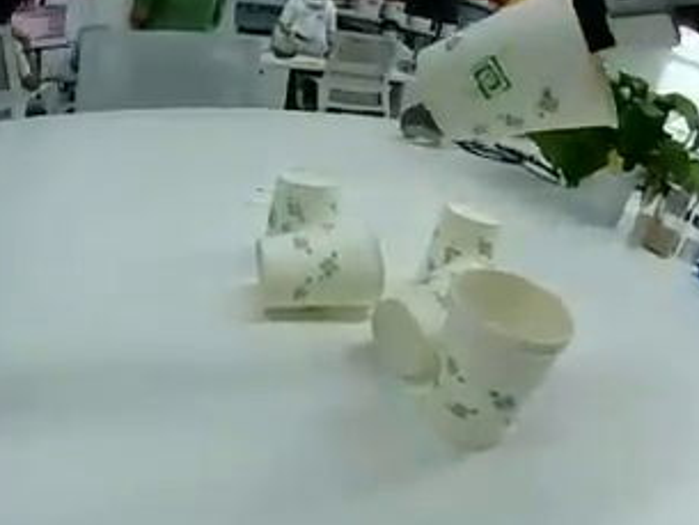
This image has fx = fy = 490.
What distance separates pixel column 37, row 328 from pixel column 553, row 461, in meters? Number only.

0.365

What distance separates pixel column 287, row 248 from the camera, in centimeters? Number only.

35.0

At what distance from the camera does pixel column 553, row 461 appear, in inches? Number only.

10.6

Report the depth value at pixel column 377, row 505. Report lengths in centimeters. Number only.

22.4

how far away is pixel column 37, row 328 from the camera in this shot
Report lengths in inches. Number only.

11.6

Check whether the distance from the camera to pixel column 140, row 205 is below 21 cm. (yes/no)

no

